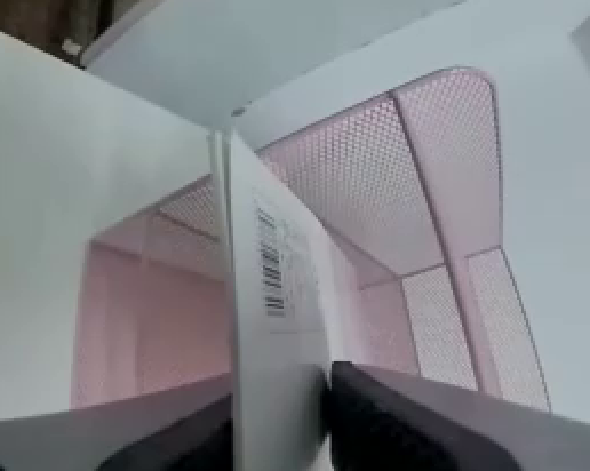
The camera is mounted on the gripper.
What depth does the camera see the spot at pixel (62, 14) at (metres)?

1.036 m

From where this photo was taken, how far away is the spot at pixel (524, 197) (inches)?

19.0 in

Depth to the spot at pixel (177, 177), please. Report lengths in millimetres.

362 mm

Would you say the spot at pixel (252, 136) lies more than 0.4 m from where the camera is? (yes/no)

Yes

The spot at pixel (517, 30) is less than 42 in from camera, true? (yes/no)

Yes

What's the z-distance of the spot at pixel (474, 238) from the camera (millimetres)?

331 mm

